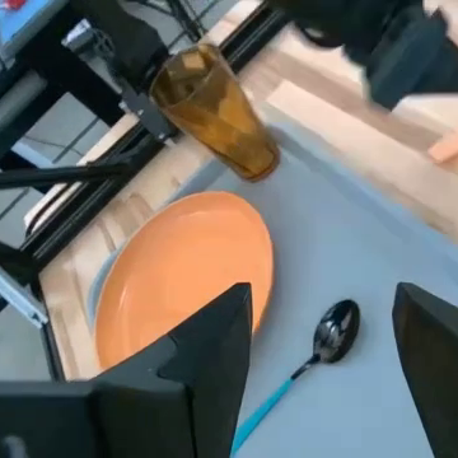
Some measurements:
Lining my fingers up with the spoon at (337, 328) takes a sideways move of 1.3 inches to the right.
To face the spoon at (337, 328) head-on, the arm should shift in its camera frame down.
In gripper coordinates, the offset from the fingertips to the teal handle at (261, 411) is 1.4 inches to the left, 9.4 inches down and 8.0 inches forward.
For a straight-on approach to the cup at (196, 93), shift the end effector 4.1 inches to the left and 1.6 inches up.
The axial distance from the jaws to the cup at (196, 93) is 13.4 inches.
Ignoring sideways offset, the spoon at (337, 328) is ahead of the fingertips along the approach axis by 8.2 inches.
